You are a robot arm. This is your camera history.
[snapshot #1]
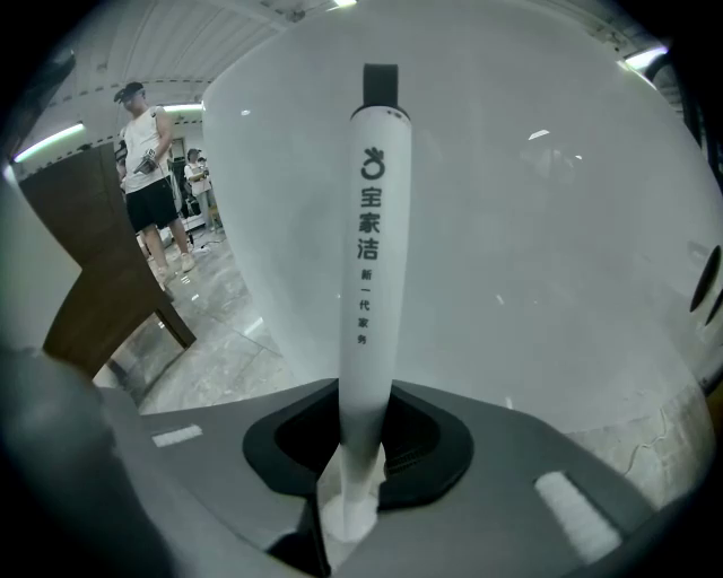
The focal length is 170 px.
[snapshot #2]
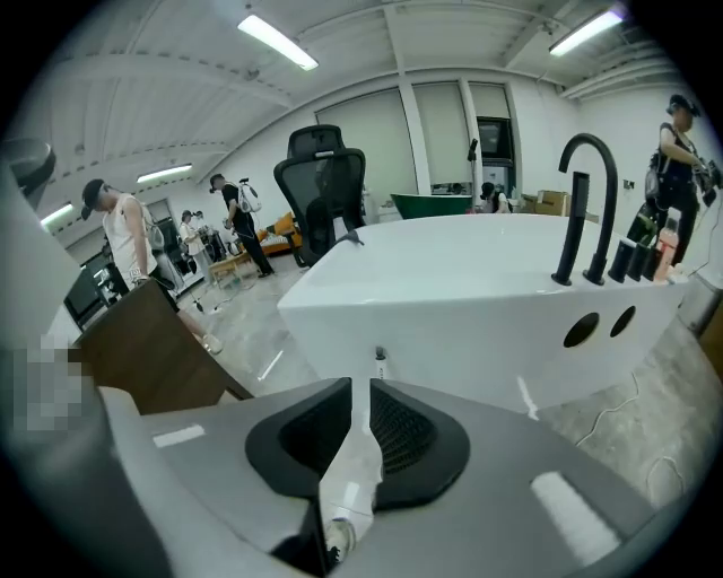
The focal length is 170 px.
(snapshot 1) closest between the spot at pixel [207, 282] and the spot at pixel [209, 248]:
spot at pixel [207, 282]
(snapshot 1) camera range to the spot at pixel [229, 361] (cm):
44
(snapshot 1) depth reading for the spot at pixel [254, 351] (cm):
47
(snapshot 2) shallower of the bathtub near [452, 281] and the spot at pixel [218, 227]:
bathtub near [452, 281]
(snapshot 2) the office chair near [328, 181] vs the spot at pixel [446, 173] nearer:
office chair near [328, 181]
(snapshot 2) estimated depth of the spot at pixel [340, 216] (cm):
94
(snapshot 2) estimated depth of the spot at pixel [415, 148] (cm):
222
